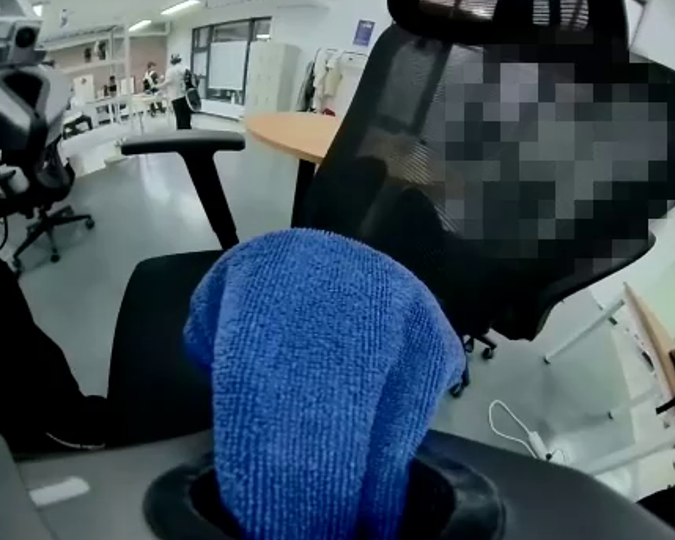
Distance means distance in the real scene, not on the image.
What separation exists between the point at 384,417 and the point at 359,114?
16.71 inches

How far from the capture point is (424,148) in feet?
0.966

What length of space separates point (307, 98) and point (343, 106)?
0.691 metres

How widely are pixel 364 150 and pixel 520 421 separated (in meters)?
1.485

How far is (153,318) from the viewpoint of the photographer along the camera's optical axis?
37.5 cm

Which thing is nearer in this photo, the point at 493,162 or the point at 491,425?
the point at 493,162

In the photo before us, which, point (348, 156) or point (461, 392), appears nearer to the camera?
point (348, 156)

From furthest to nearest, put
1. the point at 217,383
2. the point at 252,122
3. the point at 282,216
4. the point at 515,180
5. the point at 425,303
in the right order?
the point at 282,216
the point at 252,122
the point at 515,180
the point at 425,303
the point at 217,383

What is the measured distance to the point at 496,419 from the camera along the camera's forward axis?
0.937 m

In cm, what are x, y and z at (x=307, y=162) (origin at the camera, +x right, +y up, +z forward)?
(-12.6, 46.7, 99.8)

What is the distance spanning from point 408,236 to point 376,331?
0.269m

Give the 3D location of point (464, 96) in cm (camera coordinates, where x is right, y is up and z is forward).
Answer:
(15.7, 21.7, 24.7)

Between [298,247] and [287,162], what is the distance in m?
3.129

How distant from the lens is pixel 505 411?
979 millimetres

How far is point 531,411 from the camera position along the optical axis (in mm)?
1001

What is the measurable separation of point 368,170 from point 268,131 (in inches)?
24.61

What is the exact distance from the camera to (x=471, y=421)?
3.003 feet

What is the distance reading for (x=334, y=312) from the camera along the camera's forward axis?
68 millimetres

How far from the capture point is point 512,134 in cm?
21.4

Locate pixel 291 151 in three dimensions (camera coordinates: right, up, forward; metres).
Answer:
(-0.135, 0.360, 0.686)

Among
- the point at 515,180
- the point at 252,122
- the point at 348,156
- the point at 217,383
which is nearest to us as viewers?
the point at 217,383

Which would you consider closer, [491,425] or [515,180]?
[515,180]

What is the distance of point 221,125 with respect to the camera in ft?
14.289
